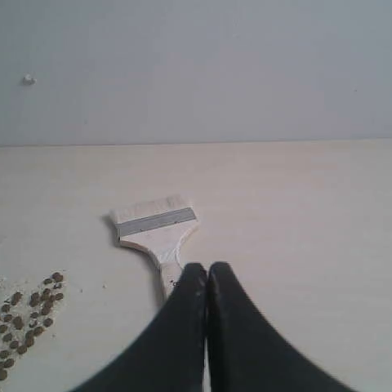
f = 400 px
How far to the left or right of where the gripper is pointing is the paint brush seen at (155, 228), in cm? 5.8cm to the left
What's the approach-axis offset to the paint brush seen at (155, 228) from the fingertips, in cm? 33.5cm
